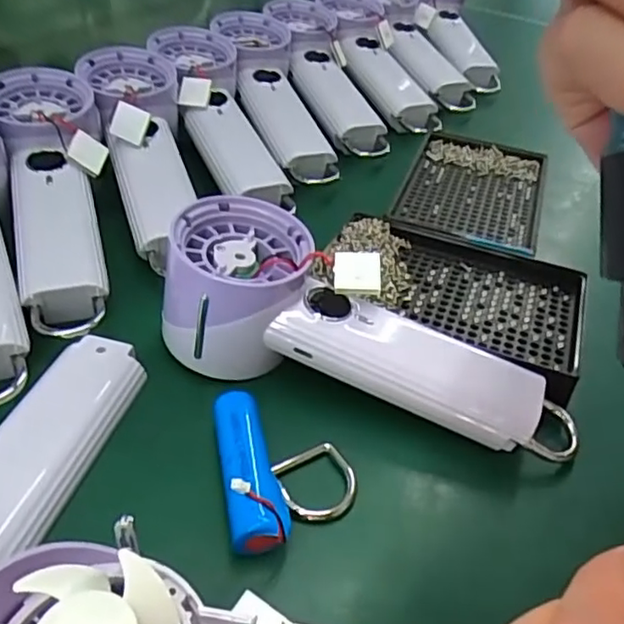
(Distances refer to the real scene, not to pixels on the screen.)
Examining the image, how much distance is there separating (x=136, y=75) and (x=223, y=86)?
0.193ft

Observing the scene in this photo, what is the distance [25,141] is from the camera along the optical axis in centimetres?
35.6

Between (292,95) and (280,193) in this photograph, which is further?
(292,95)

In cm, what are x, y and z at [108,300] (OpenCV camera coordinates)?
(-10.0, -0.6, 31.5)

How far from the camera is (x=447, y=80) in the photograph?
590 millimetres

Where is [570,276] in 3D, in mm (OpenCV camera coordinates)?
(141, -19, 350)

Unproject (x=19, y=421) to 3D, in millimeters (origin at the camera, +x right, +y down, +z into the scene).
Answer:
(-121, 45, 264)

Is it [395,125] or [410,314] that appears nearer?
[410,314]

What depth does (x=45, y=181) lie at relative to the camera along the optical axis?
345 mm

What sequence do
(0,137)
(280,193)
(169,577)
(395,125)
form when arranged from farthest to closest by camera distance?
(395,125) > (280,193) > (0,137) > (169,577)

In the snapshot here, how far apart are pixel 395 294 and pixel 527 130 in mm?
356

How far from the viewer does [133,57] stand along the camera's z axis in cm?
43.0

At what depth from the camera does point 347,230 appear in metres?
0.36

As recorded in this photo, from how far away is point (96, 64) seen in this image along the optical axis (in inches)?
16.56

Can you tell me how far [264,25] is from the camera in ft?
1.70

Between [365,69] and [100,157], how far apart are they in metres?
0.28

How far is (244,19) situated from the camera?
51.2cm

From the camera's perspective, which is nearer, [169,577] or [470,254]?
[169,577]

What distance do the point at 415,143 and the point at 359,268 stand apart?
257 millimetres

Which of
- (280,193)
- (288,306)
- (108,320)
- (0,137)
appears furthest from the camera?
(280,193)

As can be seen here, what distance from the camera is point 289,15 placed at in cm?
55.8

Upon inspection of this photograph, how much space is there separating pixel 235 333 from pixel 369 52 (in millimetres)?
386

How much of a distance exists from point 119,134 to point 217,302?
174 millimetres
